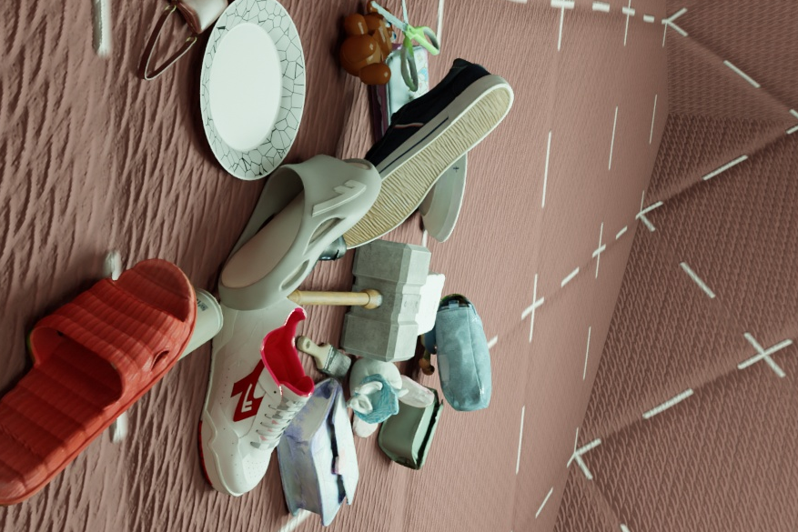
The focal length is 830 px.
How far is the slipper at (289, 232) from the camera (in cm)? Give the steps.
Opposite edges: (359, 158), (223, 306)
Actual size parallel to the image plane ~ 22.0 cm
Size in the image = sqrt((359 - 223)**2 + (306 - 158)**2) = 201 px
Depth = focal length * actual size / size in the image = 830 * 22.0 / 201 = 90.8 cm
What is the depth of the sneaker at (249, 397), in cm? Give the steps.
Opposite edges: (272, 304), (242, 495)
Actual size parallel to the image plane ~ 21.0 cm
Size in the image = sqrt((272 - 242)**2 + (495 - 304)**2) = 193 px
Depth = focal length * actual size / size in the image = 830 * 21.0 / 193 = 90.3 cm
